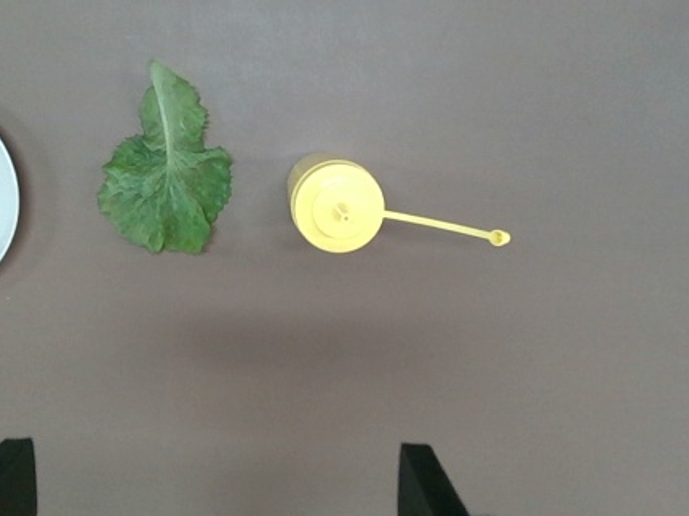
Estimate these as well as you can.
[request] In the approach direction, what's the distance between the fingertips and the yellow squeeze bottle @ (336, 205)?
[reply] 25.2 cm
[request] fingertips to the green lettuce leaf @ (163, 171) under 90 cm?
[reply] Yes
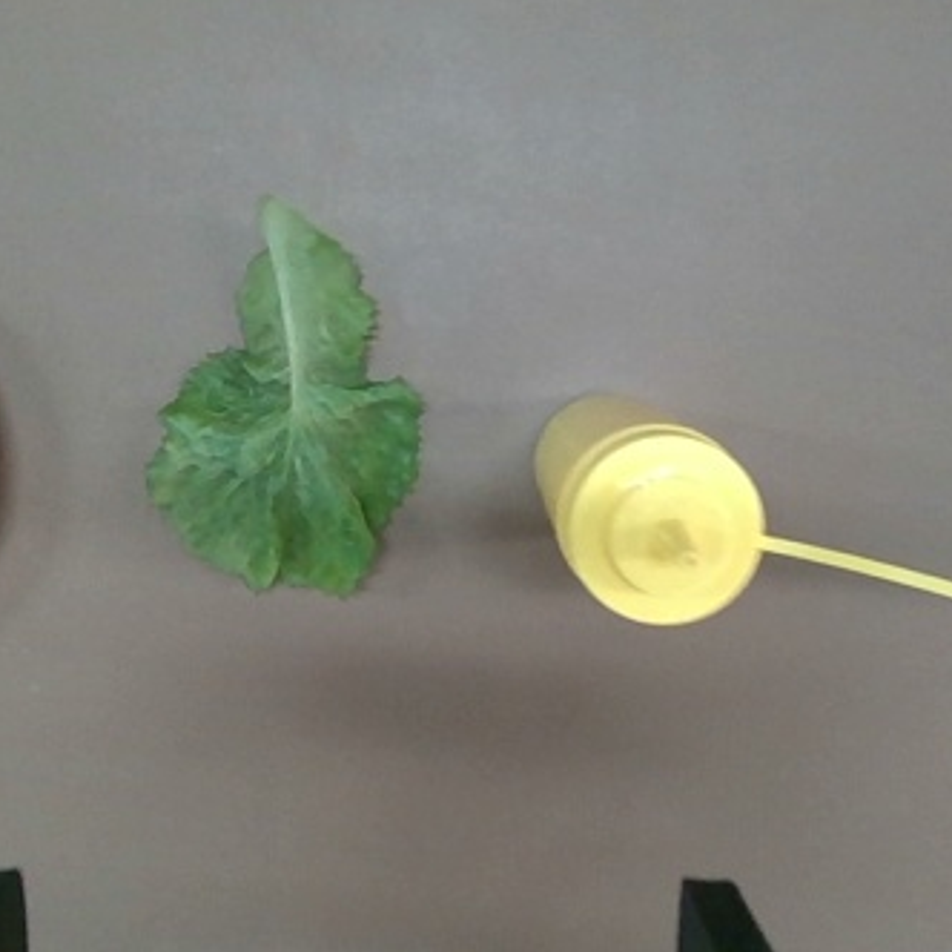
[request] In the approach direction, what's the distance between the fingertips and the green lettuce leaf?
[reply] 34.0 cm
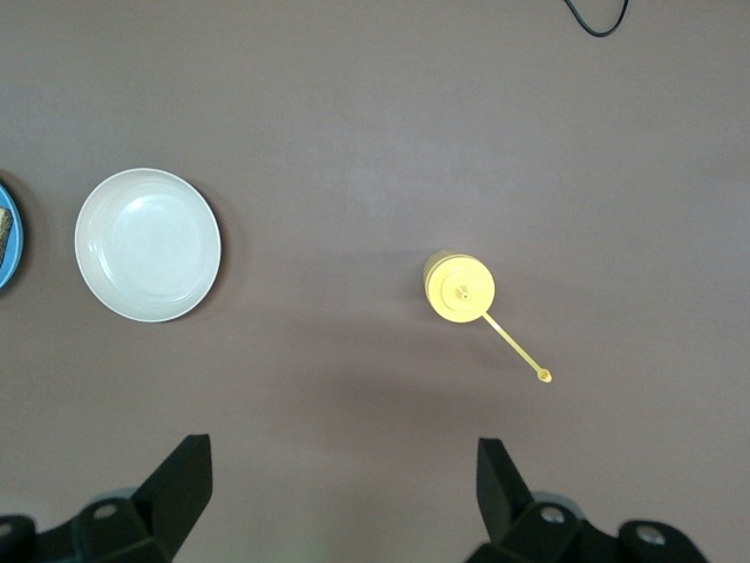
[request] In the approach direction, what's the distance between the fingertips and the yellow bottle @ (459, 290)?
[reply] 24.7 cm
